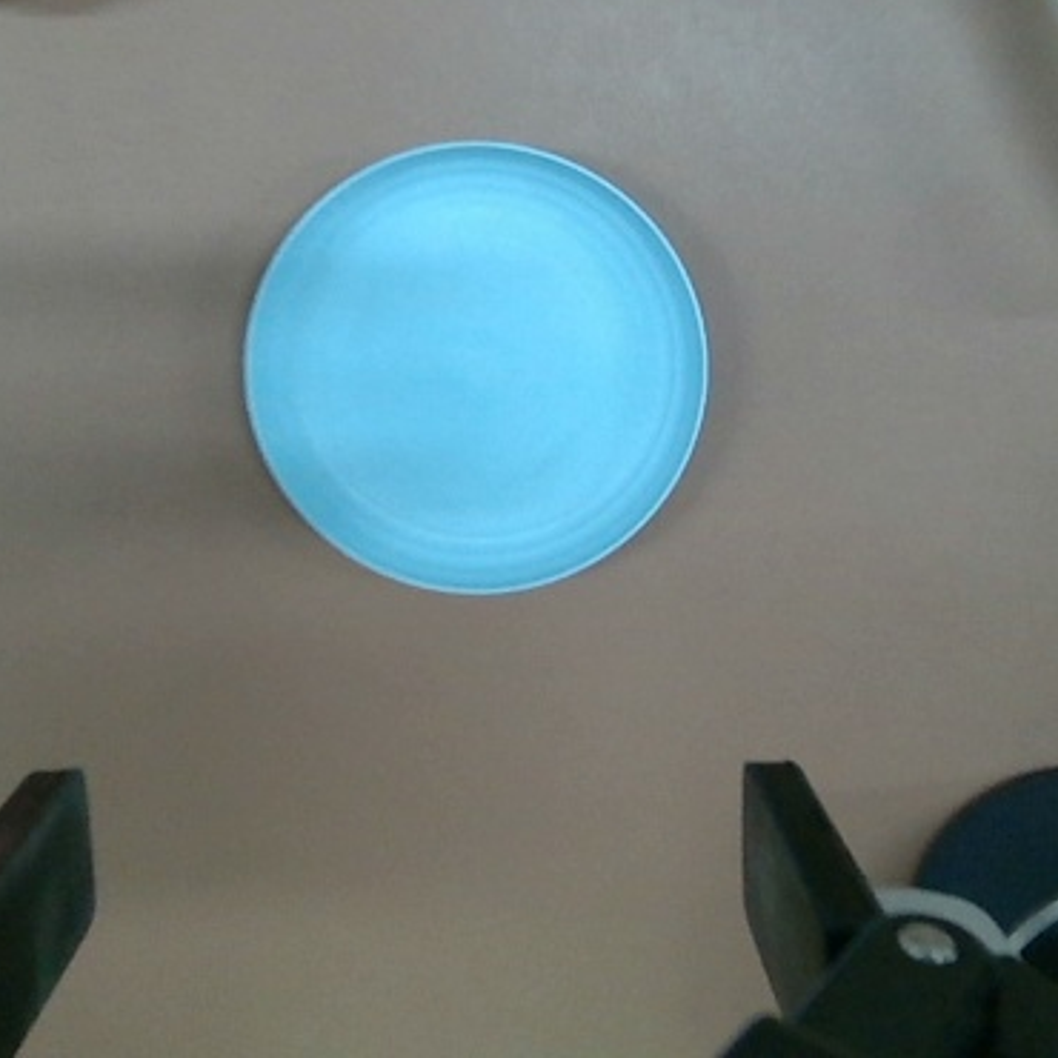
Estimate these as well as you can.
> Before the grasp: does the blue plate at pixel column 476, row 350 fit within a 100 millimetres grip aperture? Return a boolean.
false
